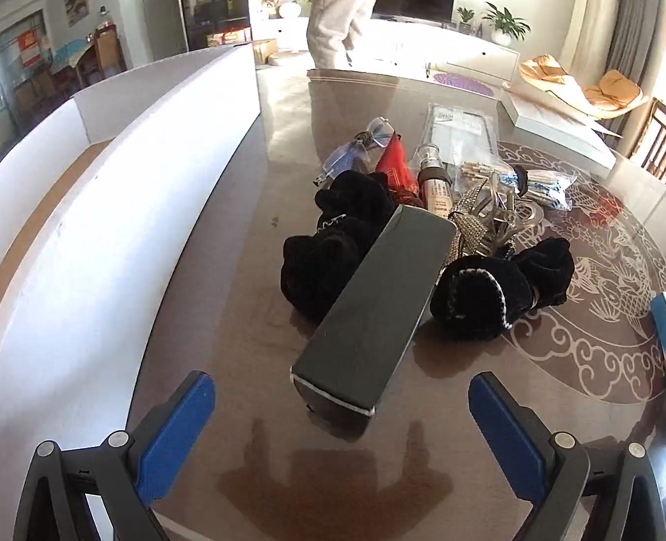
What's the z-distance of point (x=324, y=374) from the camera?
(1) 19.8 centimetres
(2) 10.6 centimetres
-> (2) 10.6 centimetres
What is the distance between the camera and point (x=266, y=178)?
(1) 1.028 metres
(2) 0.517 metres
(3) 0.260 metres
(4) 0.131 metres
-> (3) 0.260 metres
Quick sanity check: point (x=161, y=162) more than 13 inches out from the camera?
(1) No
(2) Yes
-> (1) No
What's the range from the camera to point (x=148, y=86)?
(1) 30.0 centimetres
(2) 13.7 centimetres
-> (1) 30.0 centimetres
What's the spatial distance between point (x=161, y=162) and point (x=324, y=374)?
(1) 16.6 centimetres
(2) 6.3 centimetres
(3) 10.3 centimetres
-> (1) 16.6 centimetres
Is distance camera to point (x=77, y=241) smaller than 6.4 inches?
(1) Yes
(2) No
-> (1) Yes
